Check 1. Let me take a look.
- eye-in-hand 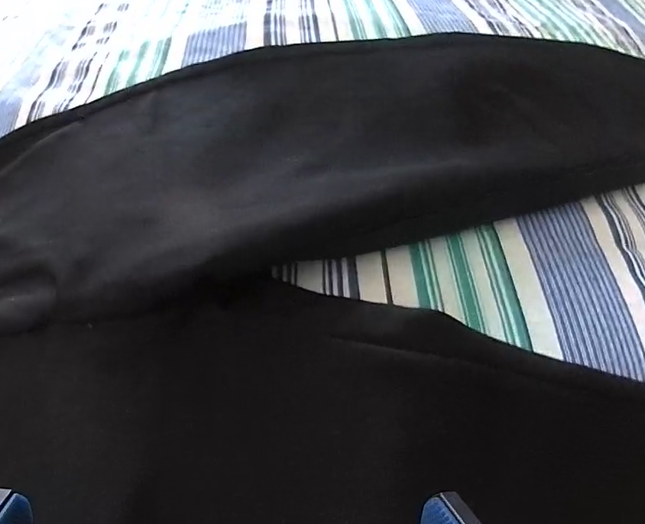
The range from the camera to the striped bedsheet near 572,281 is twenty-two centimetres.
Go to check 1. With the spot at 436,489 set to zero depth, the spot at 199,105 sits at fourteen centimetres.
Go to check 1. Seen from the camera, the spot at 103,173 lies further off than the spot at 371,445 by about ten centimetres.
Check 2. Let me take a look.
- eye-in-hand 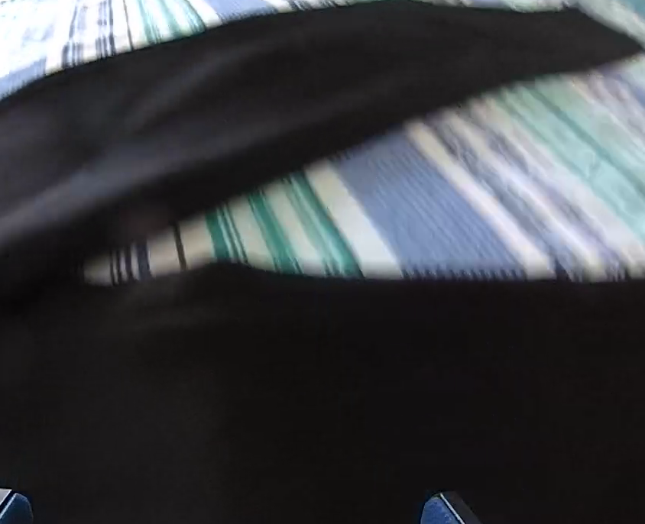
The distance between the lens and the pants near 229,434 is twelve centimetres.
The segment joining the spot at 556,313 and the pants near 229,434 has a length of twelve centimetres.
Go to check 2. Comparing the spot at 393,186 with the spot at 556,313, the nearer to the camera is the spot at 556,313.
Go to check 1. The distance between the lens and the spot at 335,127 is twenty-seven centimetres.
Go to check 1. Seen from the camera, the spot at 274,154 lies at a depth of twenty-five centimetres.
